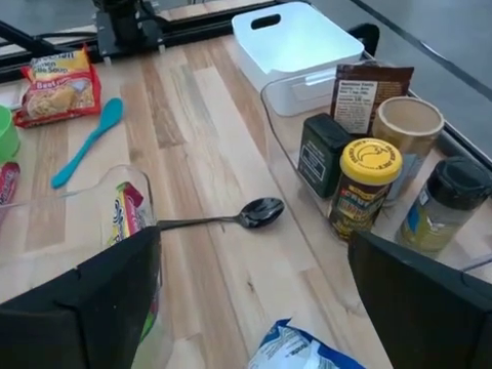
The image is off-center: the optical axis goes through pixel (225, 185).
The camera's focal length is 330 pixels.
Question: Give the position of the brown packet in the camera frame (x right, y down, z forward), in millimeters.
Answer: 159, -113, 363

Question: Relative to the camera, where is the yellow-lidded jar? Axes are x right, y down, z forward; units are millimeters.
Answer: 124, -20, 284

